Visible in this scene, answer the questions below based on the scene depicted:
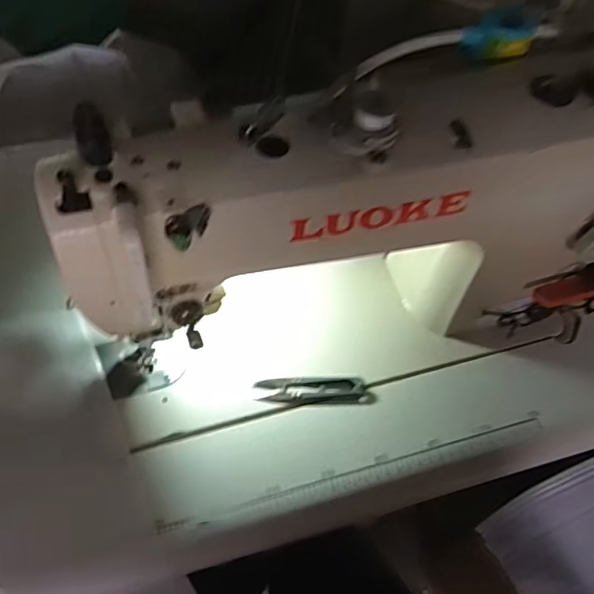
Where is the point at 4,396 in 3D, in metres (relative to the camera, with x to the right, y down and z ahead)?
(-0.270, 0.092, 0.494)

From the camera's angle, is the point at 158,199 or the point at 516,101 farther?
the point at 516,101

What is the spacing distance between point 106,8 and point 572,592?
7.590 feet

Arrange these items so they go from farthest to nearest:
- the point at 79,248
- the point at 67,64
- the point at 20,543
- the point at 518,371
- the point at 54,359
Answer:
the point at 67,64 > the point at 518,371 > the point at 54,359 > the point at 20,543 > the point at 79,248

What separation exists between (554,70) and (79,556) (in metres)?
0.518

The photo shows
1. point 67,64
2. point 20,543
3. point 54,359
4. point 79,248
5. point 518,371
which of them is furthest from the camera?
point 67,64

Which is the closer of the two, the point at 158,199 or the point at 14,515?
the point at 158,199

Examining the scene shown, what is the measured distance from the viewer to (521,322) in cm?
59.2

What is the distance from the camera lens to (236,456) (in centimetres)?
47.9

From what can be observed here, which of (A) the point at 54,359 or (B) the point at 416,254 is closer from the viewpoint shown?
(A) the point at 54,359

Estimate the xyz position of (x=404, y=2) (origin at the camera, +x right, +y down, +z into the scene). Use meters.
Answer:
(0.200, -0.555, 1.258)

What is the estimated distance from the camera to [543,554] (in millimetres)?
704

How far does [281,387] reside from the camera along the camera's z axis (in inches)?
20.76

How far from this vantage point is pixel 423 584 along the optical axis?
1148 millimetres

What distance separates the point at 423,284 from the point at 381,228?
0.169 m

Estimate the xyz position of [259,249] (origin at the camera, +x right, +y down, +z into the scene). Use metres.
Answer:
(-0.027, -0.029, 0.396)

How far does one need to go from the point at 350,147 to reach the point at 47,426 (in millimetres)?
346

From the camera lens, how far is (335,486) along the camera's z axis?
0.477 metres

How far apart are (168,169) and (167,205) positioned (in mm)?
27

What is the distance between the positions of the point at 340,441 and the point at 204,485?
13.0 cm

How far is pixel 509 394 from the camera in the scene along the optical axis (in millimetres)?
554

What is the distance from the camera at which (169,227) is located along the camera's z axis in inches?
13.67

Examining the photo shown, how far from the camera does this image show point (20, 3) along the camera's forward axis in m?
2.155
